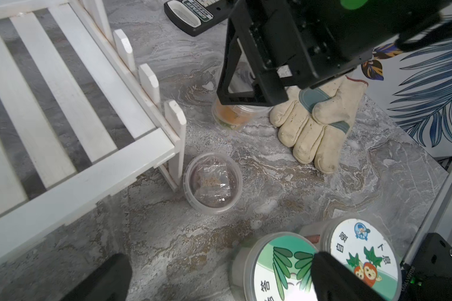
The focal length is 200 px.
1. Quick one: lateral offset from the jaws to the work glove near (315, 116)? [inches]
Best guess: 6.7 in right.
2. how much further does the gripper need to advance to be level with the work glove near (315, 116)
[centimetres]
28.5 cm more.
